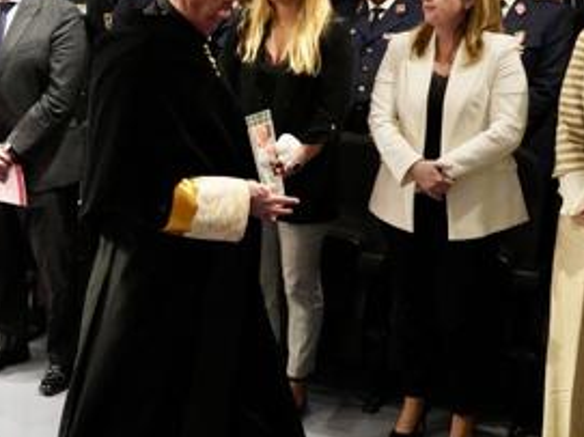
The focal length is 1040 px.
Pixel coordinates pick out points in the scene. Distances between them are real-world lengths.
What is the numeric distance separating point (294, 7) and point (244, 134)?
1219 millimetres

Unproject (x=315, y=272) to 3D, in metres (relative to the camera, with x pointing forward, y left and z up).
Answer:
(3.93, -0.08, -0.20)

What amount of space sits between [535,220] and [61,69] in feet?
6.12

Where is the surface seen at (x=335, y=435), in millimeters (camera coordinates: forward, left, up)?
(3882, -148, -789)

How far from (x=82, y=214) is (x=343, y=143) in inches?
75.0

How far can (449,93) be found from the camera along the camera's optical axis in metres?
3.53

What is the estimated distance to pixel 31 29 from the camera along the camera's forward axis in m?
4.00

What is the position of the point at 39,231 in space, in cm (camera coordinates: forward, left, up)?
(410, 101, -5)

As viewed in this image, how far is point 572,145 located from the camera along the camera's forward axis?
135 inches

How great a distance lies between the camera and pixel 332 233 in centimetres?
420

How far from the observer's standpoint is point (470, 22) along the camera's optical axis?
3.55 metres

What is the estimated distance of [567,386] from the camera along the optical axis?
3478mm

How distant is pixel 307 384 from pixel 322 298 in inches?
17.9

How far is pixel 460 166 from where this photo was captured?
346 cm

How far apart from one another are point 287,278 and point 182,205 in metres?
1.50

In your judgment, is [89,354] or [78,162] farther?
[78,162]

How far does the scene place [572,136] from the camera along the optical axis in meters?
3.42

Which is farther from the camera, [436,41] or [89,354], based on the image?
[436,41]

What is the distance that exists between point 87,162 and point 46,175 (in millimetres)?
1593

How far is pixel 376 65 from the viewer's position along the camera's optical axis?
16.0 feet
